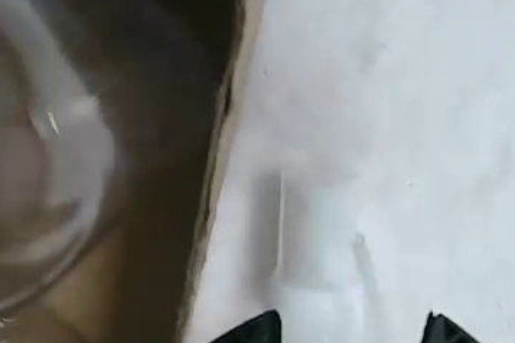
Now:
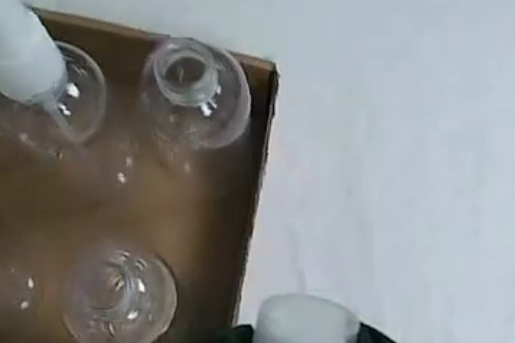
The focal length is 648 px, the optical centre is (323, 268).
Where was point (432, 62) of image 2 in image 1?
out of view
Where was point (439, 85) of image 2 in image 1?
out of view
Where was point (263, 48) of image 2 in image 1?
out of view
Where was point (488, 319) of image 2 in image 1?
out of view
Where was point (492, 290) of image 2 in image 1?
out of view
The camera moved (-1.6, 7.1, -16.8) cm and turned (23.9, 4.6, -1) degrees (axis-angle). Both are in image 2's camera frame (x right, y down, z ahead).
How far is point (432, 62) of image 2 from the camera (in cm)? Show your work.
Match in image 1: out of view, so can't triangulate
Estimated depth ≈ 33.3 cm
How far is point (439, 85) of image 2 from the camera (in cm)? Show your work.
Match in image 1: out of view, so can't triangulate
Estimated depth ≈ 33.3 cm
